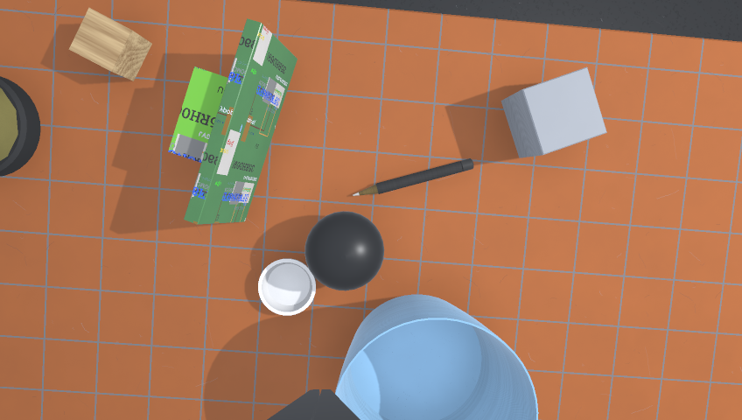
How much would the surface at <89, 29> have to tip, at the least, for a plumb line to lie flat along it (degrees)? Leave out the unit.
90
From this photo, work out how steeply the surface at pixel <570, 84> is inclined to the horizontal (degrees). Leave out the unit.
0
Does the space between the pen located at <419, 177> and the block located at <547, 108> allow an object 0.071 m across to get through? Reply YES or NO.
NO
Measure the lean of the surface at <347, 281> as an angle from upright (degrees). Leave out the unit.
50
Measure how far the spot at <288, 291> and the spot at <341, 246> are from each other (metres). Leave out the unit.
0.095
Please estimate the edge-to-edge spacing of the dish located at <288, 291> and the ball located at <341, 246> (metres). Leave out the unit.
0.009
